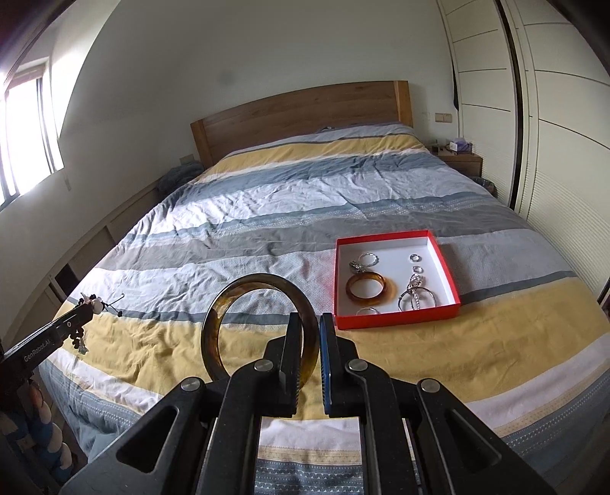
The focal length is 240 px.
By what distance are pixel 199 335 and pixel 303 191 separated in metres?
0.686

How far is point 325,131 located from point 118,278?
5.228ft

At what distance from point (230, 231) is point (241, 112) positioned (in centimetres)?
146.1

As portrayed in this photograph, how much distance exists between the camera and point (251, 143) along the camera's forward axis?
1762mm

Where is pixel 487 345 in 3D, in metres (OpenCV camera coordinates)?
(0.268, 0.130, 0.265)

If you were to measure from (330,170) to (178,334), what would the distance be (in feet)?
3.179

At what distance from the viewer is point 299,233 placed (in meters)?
0.635

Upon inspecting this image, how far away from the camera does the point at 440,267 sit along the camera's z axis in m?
0.408

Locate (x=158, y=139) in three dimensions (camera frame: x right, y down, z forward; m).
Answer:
(-1.478, -1.173, 1.715)

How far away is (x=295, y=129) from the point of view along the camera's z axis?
5.492 ft

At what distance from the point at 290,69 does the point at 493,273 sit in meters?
1.932

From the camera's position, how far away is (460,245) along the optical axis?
457 mm

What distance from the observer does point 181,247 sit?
2.363ft

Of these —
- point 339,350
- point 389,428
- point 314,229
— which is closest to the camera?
point 389,428

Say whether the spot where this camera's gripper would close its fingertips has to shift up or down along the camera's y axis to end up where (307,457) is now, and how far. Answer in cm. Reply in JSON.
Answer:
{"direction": "down", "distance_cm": 19.6}

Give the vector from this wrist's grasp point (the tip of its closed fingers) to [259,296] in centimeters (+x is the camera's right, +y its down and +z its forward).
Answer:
(-10.4, 3.7, 33.1)

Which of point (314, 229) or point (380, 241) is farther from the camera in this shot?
point (314, 229)

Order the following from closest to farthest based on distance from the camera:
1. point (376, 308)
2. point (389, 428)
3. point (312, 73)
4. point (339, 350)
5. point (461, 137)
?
point (389, 428) < point (339, 350) < point (376, 308) < point (312, 73) < point (461, 137)

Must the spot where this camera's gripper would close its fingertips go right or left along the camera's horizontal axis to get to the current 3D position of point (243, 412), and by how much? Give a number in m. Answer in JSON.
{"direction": "left", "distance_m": 0.020}

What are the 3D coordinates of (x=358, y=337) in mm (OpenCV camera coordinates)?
(74, 121, 347)

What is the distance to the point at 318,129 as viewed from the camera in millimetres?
1666

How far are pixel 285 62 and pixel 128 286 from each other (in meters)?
1.876

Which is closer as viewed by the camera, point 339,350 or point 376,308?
point 339,350

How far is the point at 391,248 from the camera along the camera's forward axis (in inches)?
19.42

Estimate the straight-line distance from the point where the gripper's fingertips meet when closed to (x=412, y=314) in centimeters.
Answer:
25.4

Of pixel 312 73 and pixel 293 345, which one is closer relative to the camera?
pixel 293 345

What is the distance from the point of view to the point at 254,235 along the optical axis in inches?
26.37
